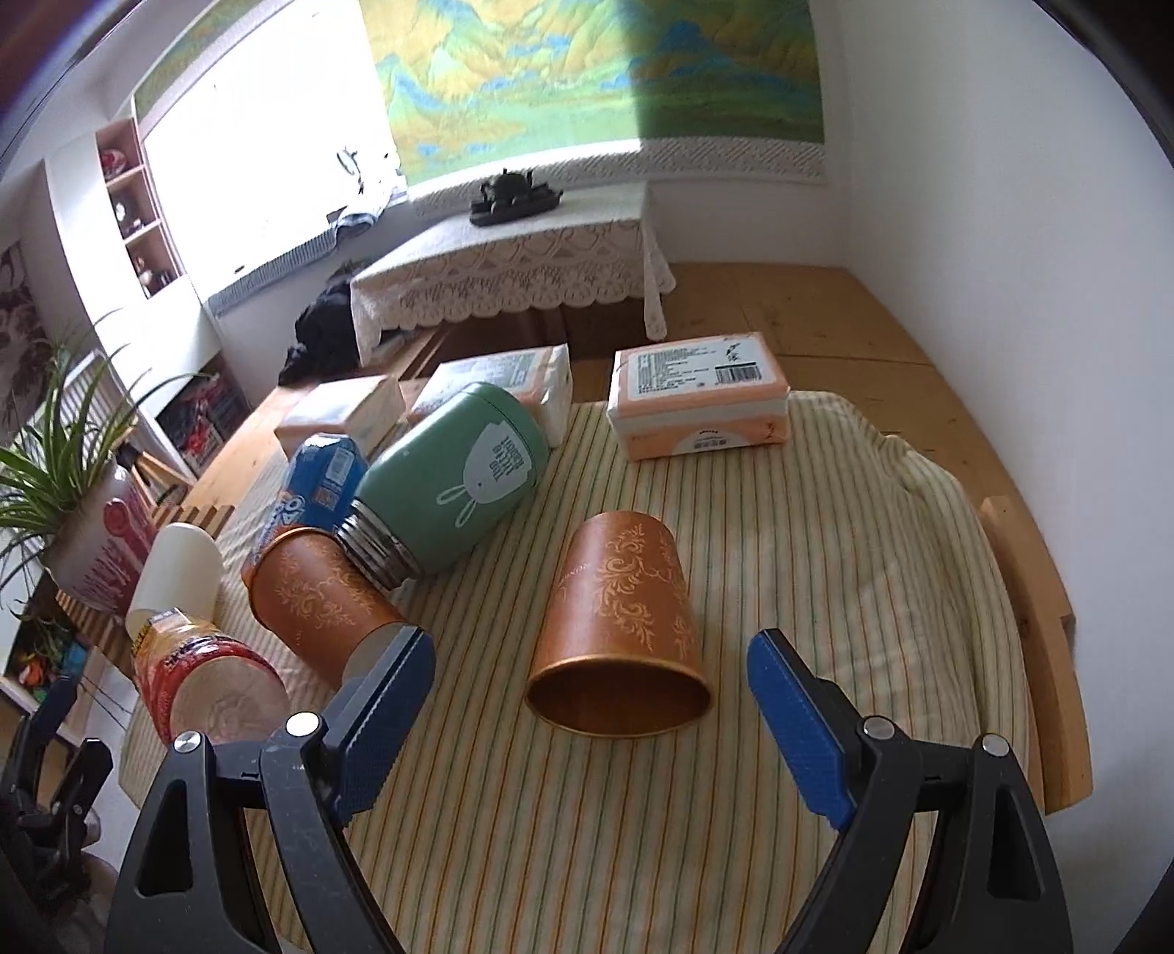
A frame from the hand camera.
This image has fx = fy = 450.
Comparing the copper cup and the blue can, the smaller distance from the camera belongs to the copper cup.
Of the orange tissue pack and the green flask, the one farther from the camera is the orange tissue pack.
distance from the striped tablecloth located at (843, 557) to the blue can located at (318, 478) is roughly 32 cm
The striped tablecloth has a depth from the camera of 22 cm.
